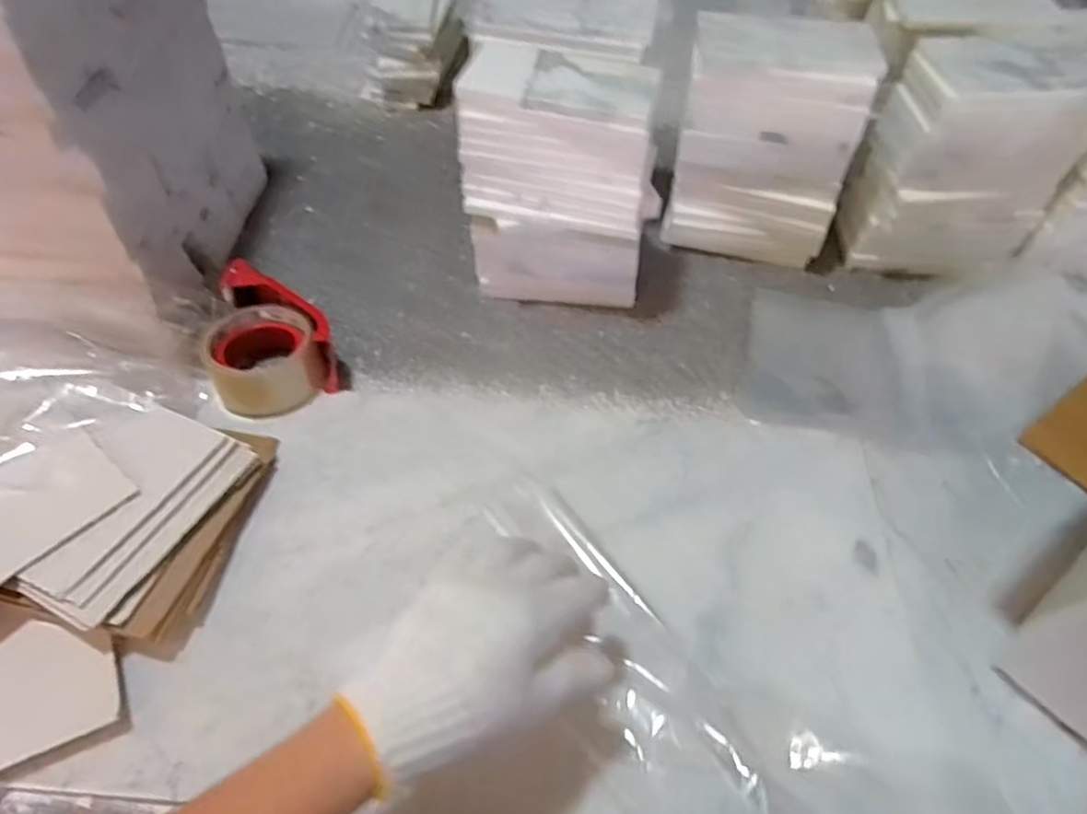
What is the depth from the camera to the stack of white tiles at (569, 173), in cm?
60.1
